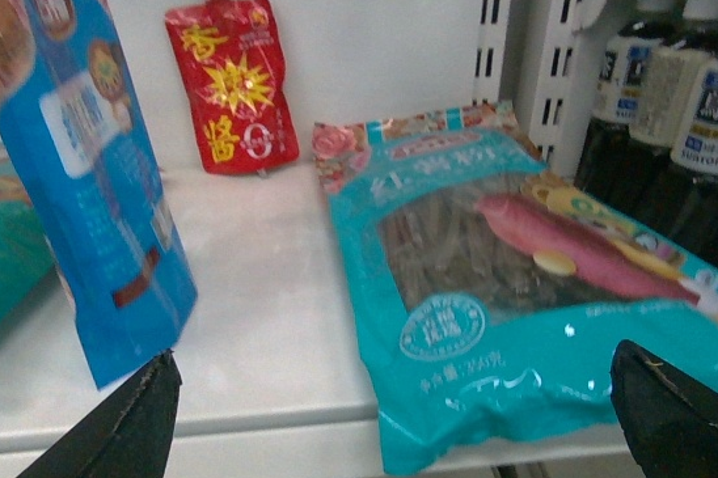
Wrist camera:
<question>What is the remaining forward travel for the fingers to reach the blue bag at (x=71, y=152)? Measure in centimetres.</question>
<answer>About 13 centimetres.</answer>
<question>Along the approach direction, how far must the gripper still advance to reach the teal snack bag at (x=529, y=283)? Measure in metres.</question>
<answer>About 0.14 metres.</answer>
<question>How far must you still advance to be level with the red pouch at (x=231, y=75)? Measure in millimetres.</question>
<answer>About 420 millimetres.</answer>
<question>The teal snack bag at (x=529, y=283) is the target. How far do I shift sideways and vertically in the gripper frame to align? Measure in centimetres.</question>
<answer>8 centimetres to the right, then 7 centimetres down.</answer>
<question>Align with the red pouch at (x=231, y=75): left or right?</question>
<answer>Left.</answer>
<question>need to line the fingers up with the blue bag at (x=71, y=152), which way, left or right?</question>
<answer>Left.</answer>
